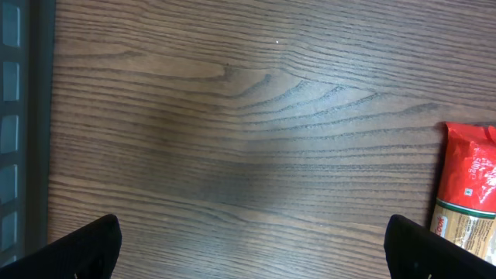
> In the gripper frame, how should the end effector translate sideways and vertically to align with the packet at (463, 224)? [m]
Right by 0.175m and down by 0.078m.
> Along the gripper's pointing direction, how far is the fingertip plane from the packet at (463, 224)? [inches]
About 3.2in.
